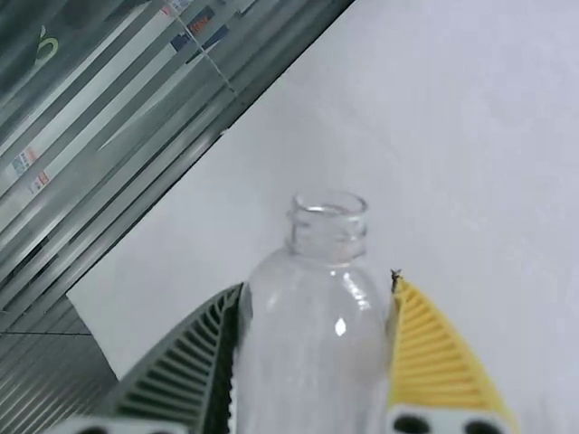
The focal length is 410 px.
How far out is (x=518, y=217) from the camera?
0.274m

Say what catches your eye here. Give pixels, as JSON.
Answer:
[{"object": "open-necked bottle", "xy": [317, 363]}]

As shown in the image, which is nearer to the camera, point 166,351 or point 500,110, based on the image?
point 166,351

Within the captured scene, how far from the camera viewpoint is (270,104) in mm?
354

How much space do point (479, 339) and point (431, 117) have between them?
16.2cm

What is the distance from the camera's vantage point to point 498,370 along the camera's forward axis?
25.7cm

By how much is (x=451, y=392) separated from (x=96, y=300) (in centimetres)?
34.3

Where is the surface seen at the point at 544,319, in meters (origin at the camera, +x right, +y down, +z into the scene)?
(0.159, 0.062, 0.256)

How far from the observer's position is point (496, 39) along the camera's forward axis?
309 mm

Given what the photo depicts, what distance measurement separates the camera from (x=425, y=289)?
0.922 ft

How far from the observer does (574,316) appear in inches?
9.92

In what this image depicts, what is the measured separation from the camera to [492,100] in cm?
29.8

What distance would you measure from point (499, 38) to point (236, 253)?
0.260 metres

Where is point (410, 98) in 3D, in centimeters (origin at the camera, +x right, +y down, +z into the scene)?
(9.3, -9.5, 31.7)

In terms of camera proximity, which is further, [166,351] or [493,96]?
[493,96]

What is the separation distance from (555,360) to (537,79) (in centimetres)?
19.2

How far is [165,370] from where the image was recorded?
0.295ft
